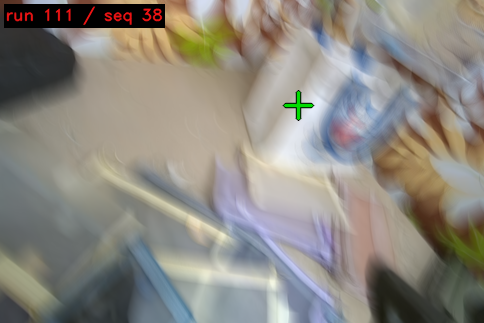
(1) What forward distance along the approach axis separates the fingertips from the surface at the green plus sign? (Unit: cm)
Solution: 34.7 cm
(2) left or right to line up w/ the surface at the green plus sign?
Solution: Right
